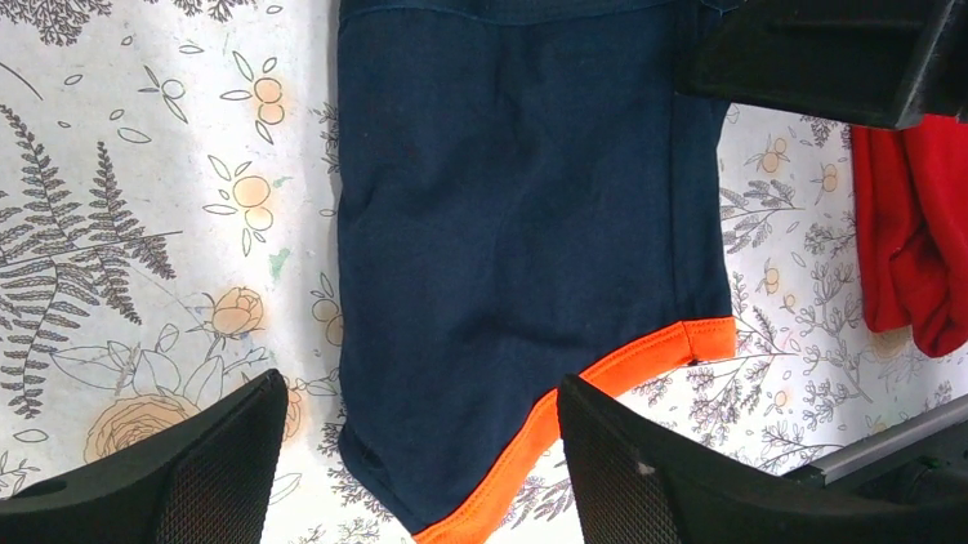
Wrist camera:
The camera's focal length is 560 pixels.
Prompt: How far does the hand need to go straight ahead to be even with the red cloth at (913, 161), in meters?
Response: ~0.168 m

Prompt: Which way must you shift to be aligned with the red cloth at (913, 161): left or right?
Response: right

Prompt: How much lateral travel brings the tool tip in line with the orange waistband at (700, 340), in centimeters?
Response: right: 12.4 cm

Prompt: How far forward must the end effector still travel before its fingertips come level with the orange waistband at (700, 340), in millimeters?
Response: ~71 mm

